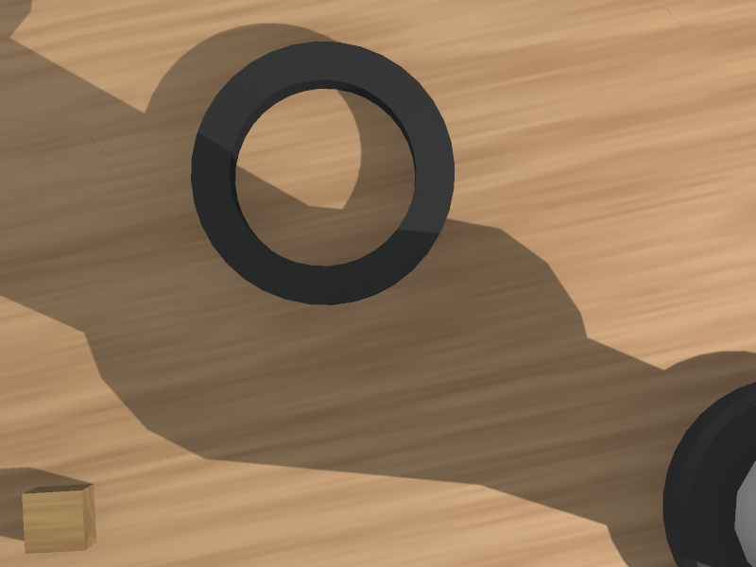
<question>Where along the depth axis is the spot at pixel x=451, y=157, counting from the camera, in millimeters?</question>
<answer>Close to 601 mm.</answer>
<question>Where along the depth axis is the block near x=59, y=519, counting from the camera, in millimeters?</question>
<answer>Close to 598 mm.</answer>
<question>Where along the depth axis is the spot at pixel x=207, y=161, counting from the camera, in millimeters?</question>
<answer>Close to 601 mm.</answer>
